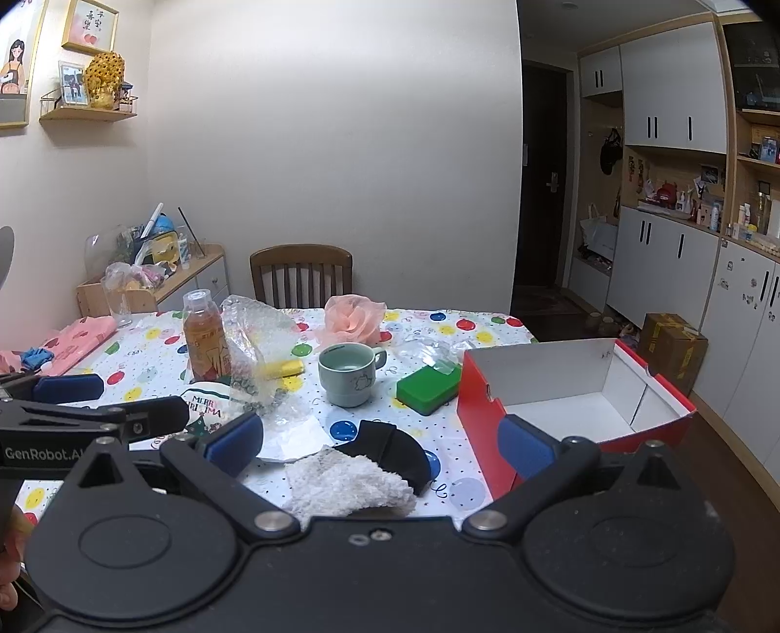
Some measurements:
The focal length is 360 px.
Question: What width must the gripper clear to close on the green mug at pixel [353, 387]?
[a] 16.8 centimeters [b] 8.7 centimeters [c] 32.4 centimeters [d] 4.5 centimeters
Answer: b

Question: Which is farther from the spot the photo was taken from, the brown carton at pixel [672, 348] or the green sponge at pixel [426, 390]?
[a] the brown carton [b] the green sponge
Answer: a

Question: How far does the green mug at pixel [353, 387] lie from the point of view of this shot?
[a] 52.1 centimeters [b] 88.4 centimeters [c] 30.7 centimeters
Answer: a

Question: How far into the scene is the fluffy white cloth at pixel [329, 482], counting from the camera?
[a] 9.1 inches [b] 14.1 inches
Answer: b

